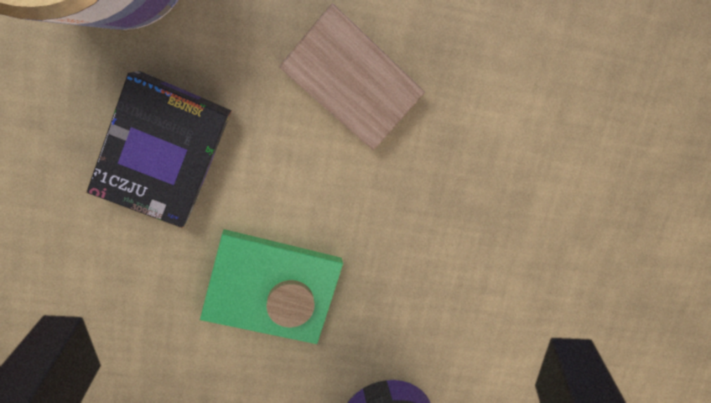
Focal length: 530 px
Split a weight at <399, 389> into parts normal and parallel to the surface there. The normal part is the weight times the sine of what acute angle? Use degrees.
0
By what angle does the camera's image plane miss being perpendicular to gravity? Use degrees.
18
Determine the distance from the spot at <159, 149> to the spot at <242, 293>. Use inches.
4.0
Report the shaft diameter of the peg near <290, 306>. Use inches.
1.1
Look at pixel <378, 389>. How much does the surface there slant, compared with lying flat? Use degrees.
90
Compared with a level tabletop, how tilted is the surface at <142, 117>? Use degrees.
0
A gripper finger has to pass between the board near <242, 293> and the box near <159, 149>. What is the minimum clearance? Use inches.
0.8
